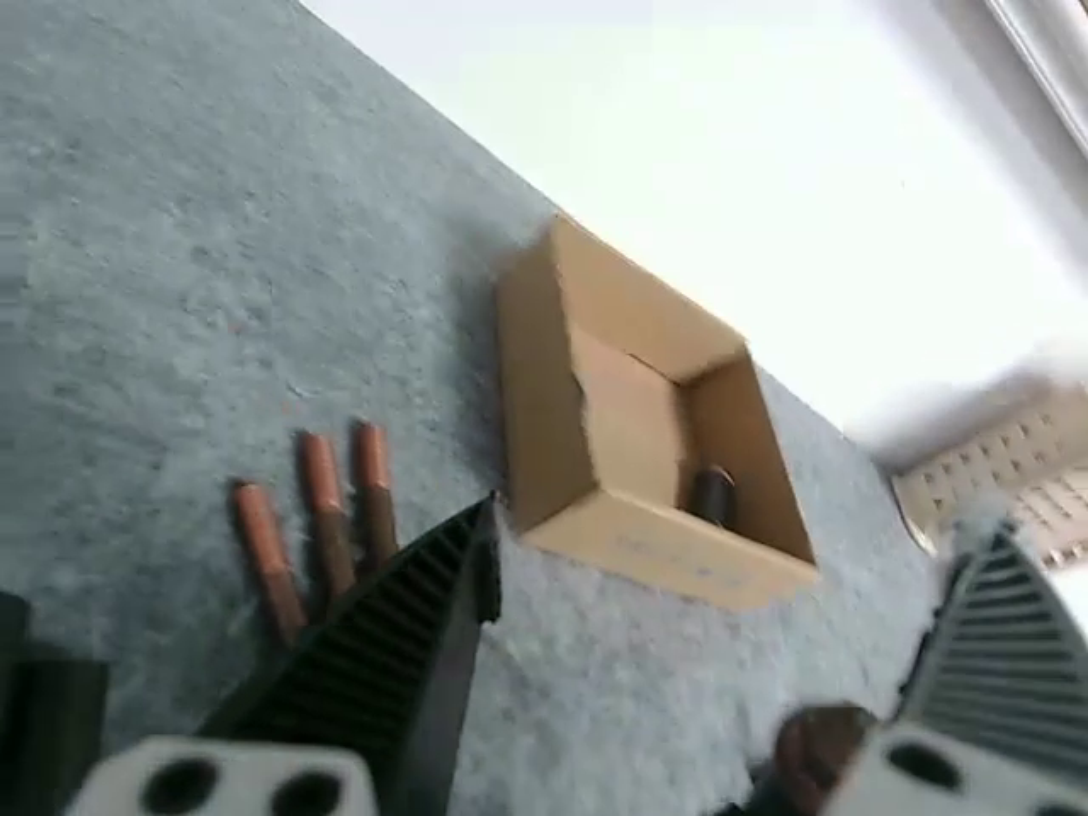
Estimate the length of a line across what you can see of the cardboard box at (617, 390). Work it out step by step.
Real size ≈ 18.3 cm
Edge pixels: (562, 217), (682, 594)
Size in the image = sqrt((682 - 562)^2 + (594 - 217)^2) = 396 px
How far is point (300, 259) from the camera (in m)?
0.30
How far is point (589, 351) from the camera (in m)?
0.42
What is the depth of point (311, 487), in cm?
24.5
